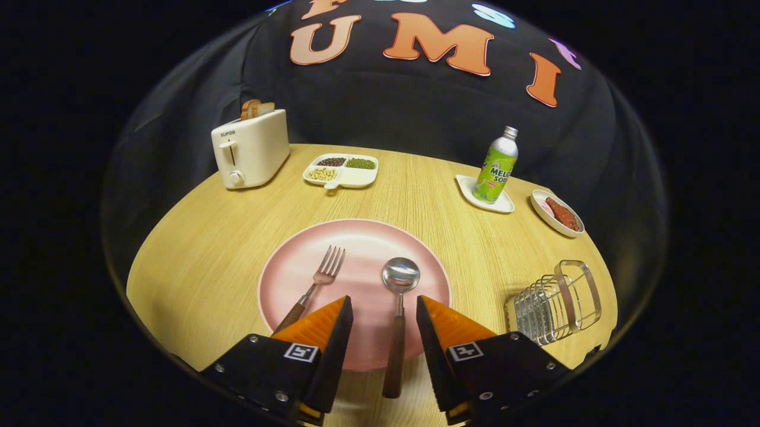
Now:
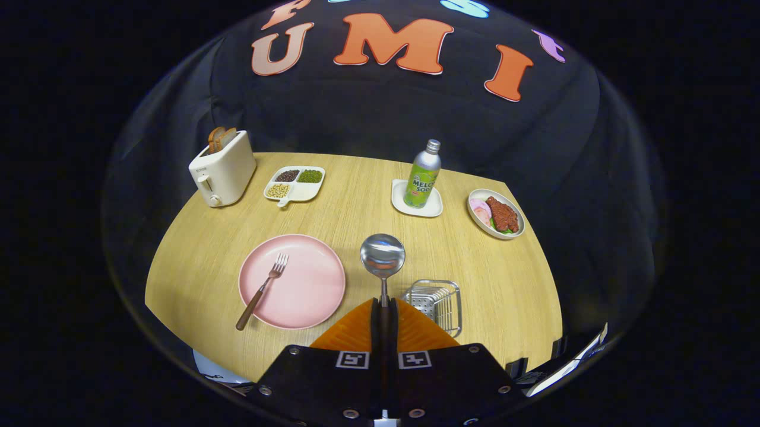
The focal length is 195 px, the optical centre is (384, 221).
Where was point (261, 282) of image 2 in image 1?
[301, 290]
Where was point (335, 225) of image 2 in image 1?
[404, 215]
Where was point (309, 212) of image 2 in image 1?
[366, 199]
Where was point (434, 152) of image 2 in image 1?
[513, 138]
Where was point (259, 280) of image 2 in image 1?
[297, 286]
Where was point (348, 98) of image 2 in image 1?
[399, 91]
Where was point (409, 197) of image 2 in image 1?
[484, 189]
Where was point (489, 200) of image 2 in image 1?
[548, 201]
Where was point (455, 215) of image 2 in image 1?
[524, 213]
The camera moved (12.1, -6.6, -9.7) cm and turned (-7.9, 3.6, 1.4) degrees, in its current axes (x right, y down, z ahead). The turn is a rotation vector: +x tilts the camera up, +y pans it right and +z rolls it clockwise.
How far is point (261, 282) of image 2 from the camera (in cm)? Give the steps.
Same point in image 1: (301, 290)
Lens distortion: too large to triangulate
Depth: about 28.8 cm
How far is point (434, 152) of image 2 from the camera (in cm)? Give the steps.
Same point in image 1: (513, 138)
Lens distortion: too large to triangulate
Depth: about 36.3 cm
